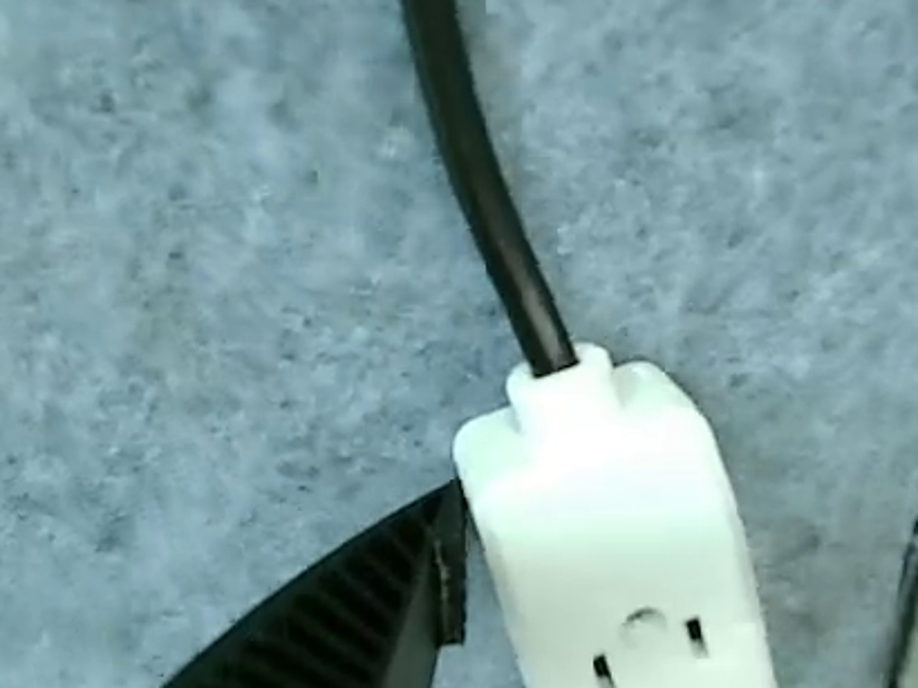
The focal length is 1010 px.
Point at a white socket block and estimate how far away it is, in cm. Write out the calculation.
Position in the image: (594, 482)
Edge pixels: (500, 600), (742, 525)
Apparent span = √((742 − 500)² + (600 − 525)²) = 253 px
Physical span ≈ 2.7 cm
Distance = focal length × physical span / apparent span = 1010 × 2.7 / 253 = 10.8 cm
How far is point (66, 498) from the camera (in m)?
0.124
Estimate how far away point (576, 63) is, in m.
0.098
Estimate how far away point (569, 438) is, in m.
0.106
